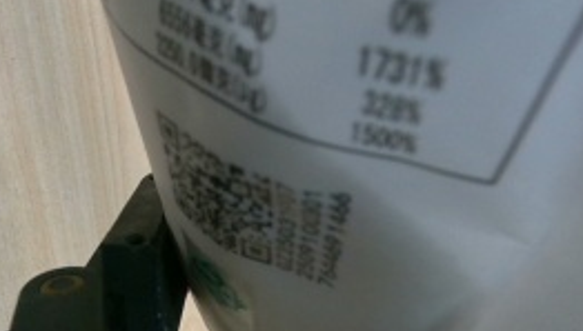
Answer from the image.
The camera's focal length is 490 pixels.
Seen from the camera, of pixel x=85, y=285 and pixel x=141, y=156 the further one is pixel x=141, y=156.
Pixel x=412, y=327 lies at roughly 6.0 centimeters from the camera.
The 3D distance between pixel x=141, y=156 and pixel x=412, y=327 comes to 16.4 centimeters.
How much farther pixel x=105, y=54 is than pixel x=150, y=16 from the camera: 13.5 centimeters.
The range from the camera to pixel x=139, y=276 is 7.6 centimeters.
Measured from the camera, pixel x=1, y=34 is 14.5 centimeters away.
